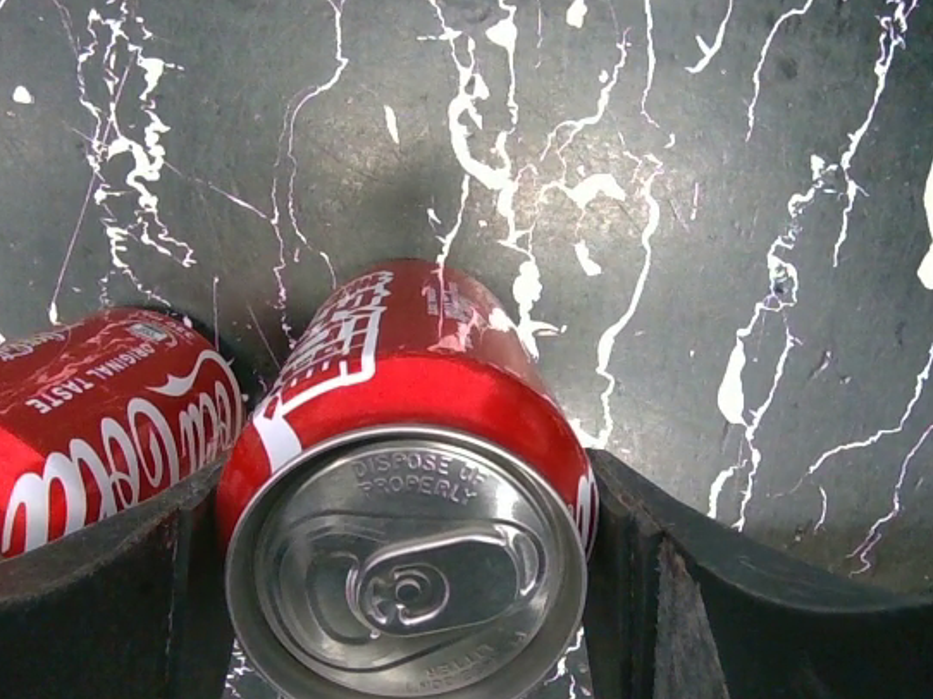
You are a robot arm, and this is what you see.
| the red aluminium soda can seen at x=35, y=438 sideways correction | 0.062 metres left |
